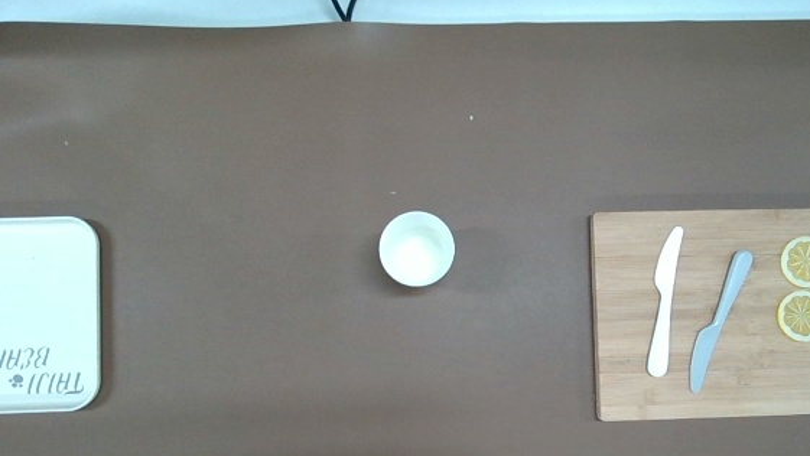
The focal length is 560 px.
Operator: In this picture, how far from the camera is the wooden board at 765,373, in inches? Number only.
Robot: 25.1
Operator: Planning a pinch grasp on the white cup at 415,243: how wide is it, in inches? Number only.
Robot: 3.0
Operator: Give me the range from the camera to the white plastic knife at 666,272. Give it in inches. Number only.
Robot: 25.1
Operator: Measure the straight-line distance from the white plastic knife at 666,272 to the wooden board at 765,373. Give it in inches. Number only.
Robot: 6.4
